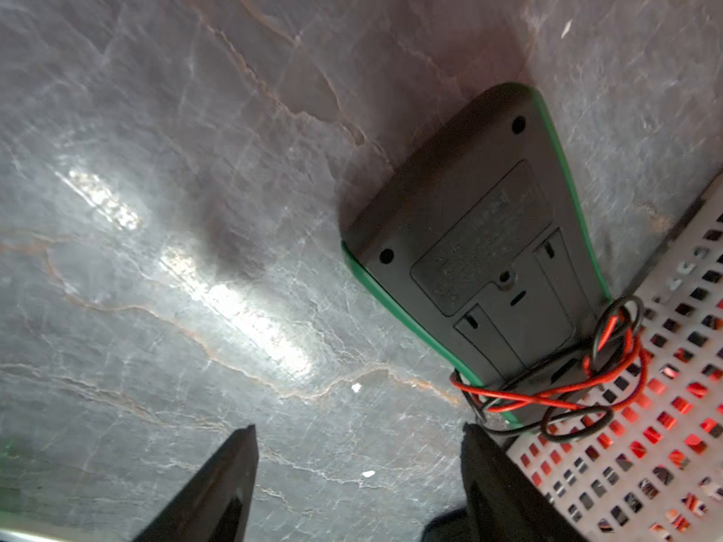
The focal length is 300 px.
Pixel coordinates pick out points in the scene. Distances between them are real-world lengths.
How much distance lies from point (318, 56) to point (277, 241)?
6.3 centimetres

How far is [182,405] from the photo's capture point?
141 millimetres

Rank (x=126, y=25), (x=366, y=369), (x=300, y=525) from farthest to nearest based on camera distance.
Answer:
(x=300, y=525), (x=366, y=369), (x=126, y=25)

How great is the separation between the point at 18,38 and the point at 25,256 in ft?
0.20

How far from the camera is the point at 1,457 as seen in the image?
124mm

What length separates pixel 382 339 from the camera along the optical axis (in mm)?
162

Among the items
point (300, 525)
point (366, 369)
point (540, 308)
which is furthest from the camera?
point (300, 525)

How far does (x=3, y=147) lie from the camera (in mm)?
86

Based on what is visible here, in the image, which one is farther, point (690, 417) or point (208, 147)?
point (690, 417)

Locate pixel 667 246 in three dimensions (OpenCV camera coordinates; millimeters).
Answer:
(203, -15, 205)

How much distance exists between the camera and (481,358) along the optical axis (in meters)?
0.15

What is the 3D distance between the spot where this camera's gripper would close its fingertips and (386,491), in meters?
0.17

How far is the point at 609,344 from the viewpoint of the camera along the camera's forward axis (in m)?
0.16

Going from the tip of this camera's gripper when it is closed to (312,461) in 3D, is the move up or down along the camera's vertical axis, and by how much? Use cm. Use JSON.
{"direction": "down", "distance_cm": 6.0}

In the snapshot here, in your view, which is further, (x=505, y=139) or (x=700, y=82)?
(x=700, y=82)

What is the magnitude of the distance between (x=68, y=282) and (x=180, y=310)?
3.6cm

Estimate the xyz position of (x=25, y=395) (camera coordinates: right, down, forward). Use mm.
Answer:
(-131, 46, 117)

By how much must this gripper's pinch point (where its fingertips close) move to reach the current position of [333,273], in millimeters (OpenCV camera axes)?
(-11, -49, 41)

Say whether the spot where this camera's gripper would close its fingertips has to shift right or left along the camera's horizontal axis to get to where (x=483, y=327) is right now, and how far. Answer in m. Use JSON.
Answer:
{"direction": "right", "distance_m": 0.056}

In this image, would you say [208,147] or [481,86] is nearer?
[208,147]

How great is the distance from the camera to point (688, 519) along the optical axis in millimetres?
145

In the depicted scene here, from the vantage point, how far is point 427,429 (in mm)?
209

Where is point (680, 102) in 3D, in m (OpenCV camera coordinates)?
(0.162, -0.080, 0.156)

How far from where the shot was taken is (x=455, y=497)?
26.7 centimetres

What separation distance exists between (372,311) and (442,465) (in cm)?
15.9

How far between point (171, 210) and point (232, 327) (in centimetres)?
5.2

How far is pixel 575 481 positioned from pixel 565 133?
0.19 meters
